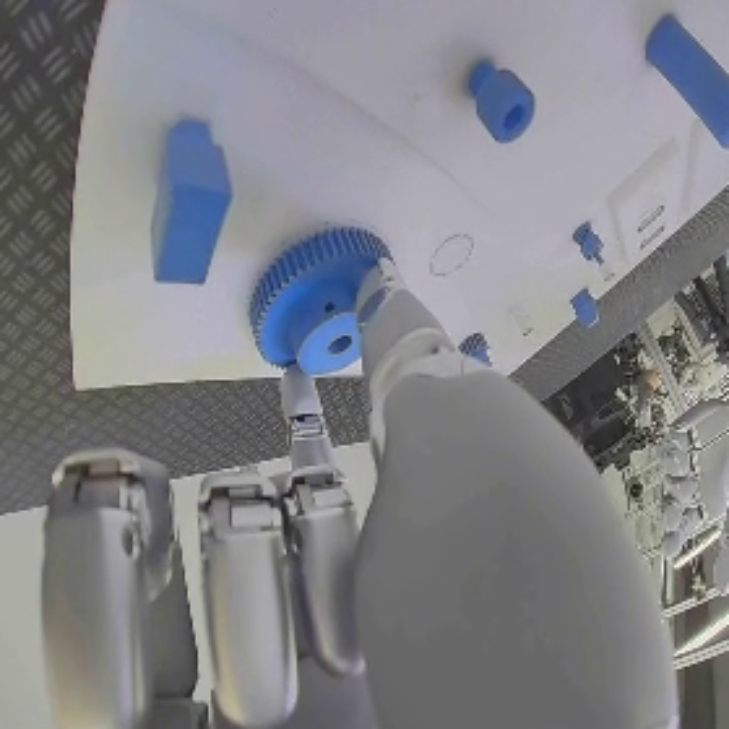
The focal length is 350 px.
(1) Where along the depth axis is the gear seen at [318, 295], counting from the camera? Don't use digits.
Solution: twelve centimetres
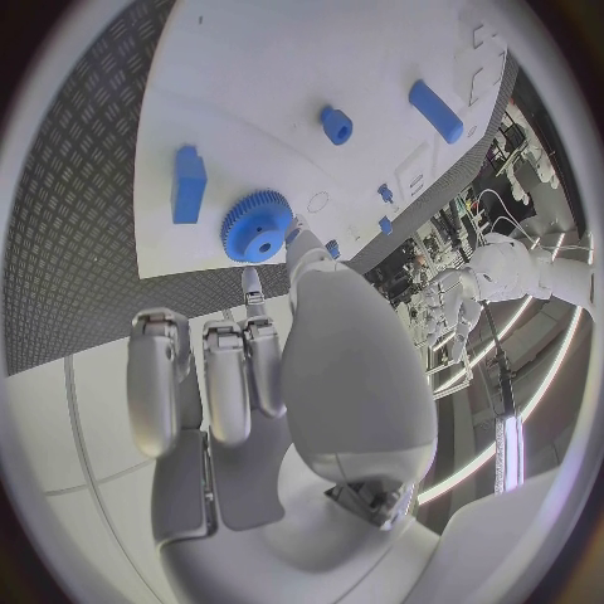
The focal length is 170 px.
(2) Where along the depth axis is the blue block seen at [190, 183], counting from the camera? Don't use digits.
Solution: five centimetres
